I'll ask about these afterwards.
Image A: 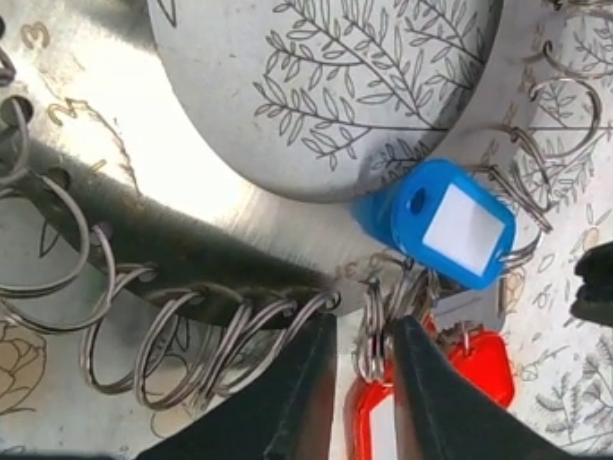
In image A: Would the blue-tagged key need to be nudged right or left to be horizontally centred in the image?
left

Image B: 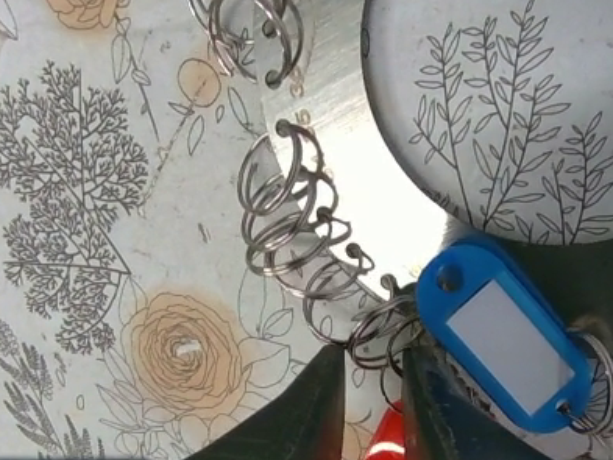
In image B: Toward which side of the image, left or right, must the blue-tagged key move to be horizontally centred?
left

